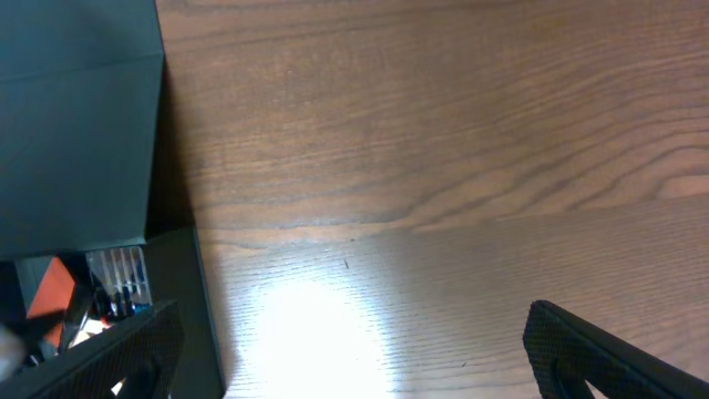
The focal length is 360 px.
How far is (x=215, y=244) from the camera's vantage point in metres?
0.355

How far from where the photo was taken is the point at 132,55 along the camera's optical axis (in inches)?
13.31

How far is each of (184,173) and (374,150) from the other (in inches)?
7.32

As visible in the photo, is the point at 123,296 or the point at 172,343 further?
the point at 123,296

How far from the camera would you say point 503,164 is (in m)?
0.330

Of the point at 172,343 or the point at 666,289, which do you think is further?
the point at 666,289

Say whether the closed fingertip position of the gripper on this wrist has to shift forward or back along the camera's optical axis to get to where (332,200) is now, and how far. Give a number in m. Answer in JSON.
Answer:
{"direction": "forward", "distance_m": 0.248}

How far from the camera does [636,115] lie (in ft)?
1.047

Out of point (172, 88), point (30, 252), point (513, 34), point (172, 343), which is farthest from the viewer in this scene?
point (172, 88)

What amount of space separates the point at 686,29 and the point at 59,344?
0.593 meters

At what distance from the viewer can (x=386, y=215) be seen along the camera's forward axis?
1.122 ft

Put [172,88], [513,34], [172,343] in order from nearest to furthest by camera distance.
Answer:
[172,343] → [513,34] → [172,88]

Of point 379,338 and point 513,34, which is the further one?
point 379,338

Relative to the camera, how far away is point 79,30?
0.338m

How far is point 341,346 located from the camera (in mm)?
359

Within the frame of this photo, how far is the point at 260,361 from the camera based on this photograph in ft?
1.199

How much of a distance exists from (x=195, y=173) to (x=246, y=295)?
0.130 meters

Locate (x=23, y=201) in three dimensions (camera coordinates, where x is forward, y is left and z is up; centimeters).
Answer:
(29.4, 27.0, -0.3)

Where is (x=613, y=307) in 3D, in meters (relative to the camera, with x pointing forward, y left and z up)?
(0.339, -0.250, -0.104)

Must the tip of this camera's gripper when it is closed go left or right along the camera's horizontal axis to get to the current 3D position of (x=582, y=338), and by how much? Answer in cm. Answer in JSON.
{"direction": "right", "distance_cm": 4.8}

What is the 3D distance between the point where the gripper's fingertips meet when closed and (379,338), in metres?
0.282

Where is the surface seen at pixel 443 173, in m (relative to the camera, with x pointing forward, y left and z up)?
(0.334, -0.086, 0.023)

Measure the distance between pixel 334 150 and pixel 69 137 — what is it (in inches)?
9.16

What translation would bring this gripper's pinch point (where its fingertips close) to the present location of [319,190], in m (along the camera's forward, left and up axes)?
(0.248, 0.030, 0.042)

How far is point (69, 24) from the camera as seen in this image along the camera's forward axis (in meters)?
0.338

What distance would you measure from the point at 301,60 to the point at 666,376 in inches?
12.88

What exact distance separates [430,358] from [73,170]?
0.365 meters
